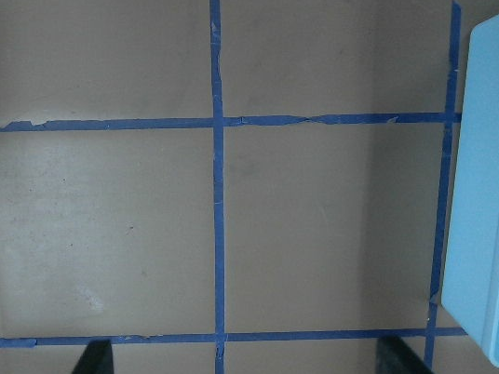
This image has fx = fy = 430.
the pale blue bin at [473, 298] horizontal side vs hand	right
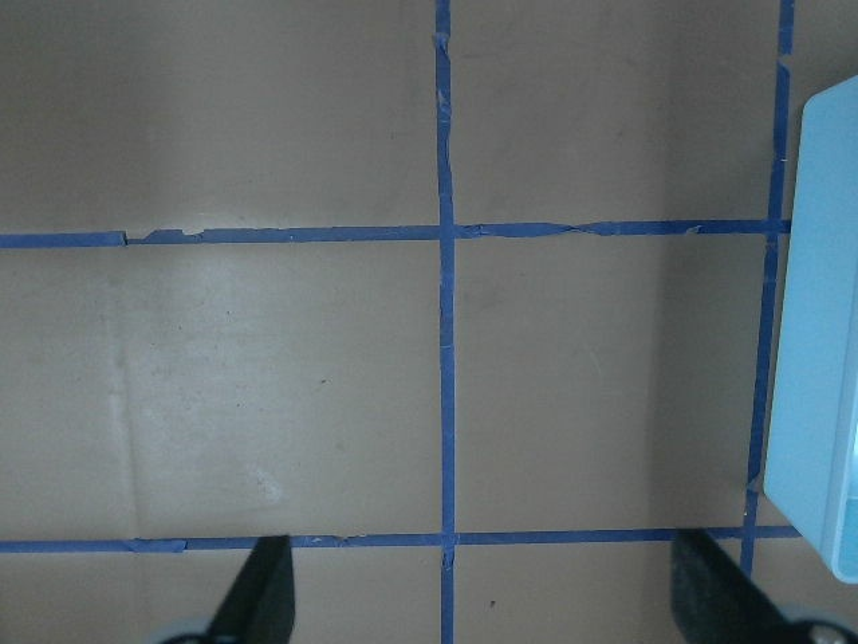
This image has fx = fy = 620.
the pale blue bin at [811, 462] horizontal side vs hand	right
